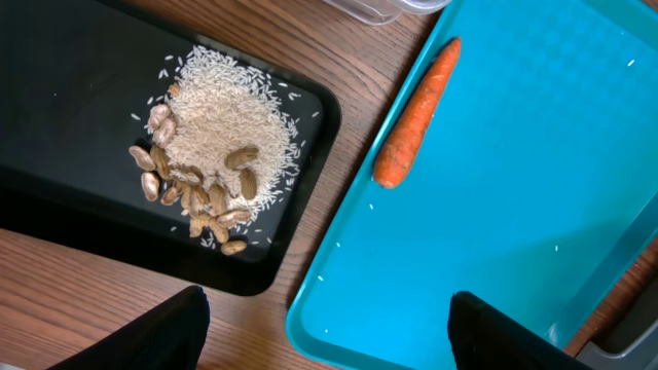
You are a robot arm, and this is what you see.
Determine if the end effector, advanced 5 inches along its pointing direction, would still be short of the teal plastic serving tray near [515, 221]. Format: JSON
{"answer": true}
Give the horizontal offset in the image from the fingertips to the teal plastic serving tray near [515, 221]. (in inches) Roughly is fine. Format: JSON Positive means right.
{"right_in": 7}
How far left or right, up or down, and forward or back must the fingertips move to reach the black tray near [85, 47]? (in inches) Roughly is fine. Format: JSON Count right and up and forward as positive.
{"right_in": -7, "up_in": 2, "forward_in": 8}
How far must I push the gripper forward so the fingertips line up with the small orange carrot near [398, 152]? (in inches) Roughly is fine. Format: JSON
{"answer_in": 7}
